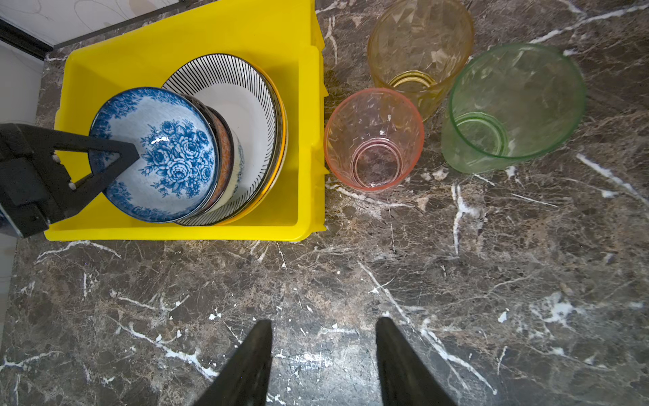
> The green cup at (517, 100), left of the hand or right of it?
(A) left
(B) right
B
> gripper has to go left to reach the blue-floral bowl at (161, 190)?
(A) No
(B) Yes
B
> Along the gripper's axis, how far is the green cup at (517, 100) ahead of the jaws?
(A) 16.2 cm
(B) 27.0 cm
A
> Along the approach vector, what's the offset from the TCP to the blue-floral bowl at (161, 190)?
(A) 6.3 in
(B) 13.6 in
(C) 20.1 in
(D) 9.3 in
A
